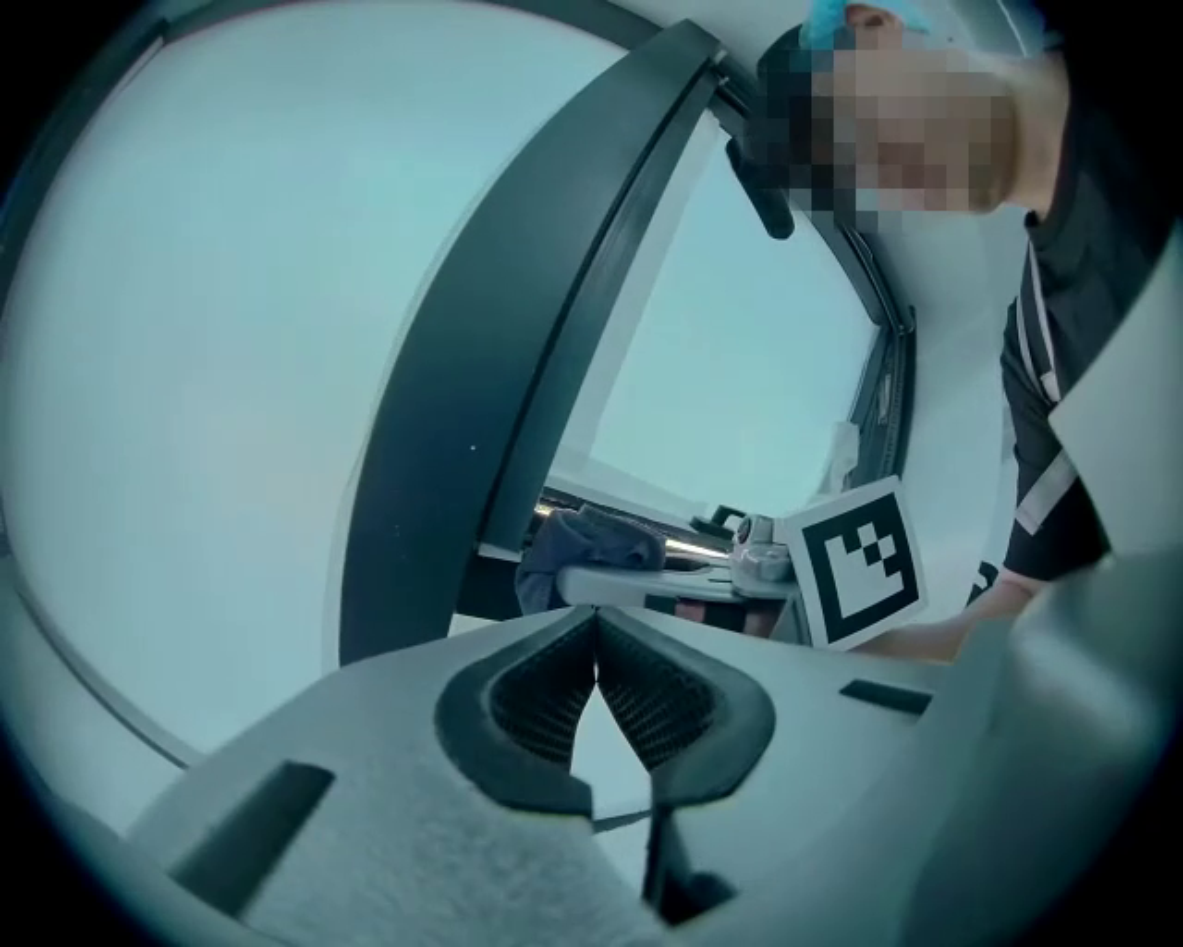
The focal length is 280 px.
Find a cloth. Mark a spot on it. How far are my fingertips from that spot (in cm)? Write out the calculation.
Where the fingertips would meet: at (611, 595), depth ≈ 11.0 cm
Cloth: at (586, 544), depth ≈ 16.3 cm
Forward = object depth − fingertip depth = 16.3 − 11.0 = 5.3 cm
Right of the fingertips ≈ -1.1 cm
Down from the fingertips ≈ -0.7 cm
Total distance = √(forward² + right² + down²) = √(5.3² + (-1.1)² + (-0.7)²) = 5.5 cm
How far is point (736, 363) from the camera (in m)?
0.460
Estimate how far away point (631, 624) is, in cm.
8.8
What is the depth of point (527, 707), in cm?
6.5
